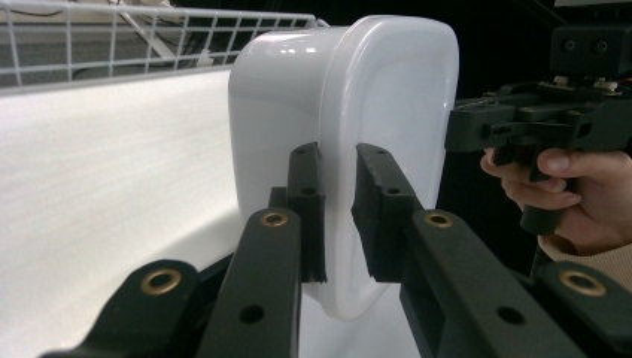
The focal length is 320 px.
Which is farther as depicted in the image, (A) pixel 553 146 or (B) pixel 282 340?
(A) pixel 553 146

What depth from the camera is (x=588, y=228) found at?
0.24 metres

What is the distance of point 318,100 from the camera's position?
12.0 cm

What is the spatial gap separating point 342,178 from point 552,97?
0.591ft

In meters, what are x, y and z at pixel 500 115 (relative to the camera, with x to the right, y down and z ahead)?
(0.119, -0.040, 0.206)

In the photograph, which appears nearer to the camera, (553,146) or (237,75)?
(237,75)

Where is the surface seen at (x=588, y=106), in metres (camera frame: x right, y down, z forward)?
(0.159, -0.042, 0.186)

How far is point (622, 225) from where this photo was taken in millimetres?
233

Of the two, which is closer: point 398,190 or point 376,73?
point 398,190

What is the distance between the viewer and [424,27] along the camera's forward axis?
0.16 metres

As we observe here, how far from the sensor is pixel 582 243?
0.820 ft

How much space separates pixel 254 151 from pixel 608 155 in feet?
0.73

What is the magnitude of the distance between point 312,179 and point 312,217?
1.2cm

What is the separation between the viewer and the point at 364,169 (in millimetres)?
98

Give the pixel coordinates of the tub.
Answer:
(388, 90)

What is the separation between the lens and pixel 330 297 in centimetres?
14.1

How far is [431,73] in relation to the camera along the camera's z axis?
0.19m

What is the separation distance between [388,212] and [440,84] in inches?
5.81
